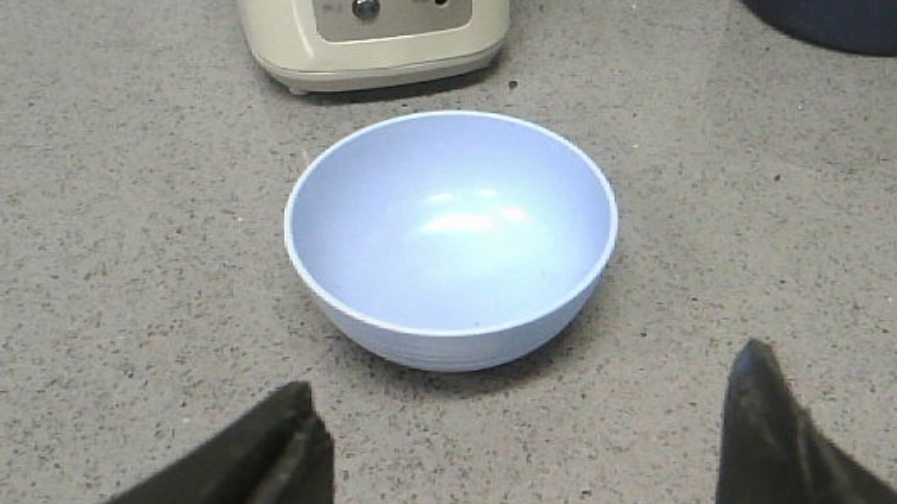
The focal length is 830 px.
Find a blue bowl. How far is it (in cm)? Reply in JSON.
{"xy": [452, 232], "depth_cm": 39.2}
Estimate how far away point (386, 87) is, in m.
0.490
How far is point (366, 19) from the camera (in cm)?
43.6
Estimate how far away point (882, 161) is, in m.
0.458
